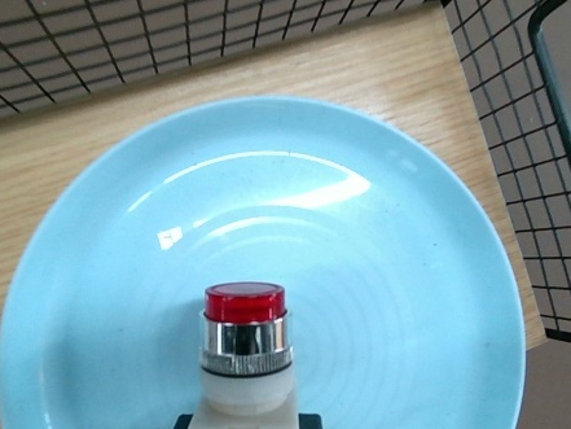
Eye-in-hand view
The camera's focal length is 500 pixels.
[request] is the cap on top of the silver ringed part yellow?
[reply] no, the cap above the silver ring is red.
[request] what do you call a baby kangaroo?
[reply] a joey
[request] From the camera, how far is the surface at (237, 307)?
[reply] 0.139 metres
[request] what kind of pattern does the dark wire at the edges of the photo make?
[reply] it makes a criss-cross grid of thin wires.
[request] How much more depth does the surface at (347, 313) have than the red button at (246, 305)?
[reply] 0.057 metres
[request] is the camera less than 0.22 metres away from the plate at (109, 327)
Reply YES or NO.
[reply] YES
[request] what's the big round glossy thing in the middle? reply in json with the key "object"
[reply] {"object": "plate"}
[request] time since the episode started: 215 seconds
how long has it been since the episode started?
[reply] it's been 215 seconds since the episode started.
